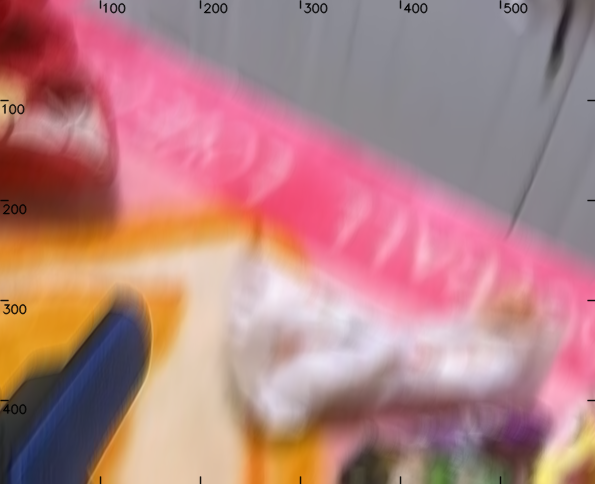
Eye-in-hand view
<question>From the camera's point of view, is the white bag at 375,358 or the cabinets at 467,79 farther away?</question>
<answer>The cabinets</answer>
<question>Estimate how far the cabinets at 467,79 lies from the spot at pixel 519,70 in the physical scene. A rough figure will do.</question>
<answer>4 in</answer>
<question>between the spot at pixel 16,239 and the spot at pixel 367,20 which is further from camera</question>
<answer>The spot at pixel 367,20</answer>
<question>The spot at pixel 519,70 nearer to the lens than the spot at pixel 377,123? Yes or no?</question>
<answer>Yes</answer>
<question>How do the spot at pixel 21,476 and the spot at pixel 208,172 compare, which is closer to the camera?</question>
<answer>The spot at pixel 21,476</answer>
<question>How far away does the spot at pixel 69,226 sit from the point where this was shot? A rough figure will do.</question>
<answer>13 in</answer>
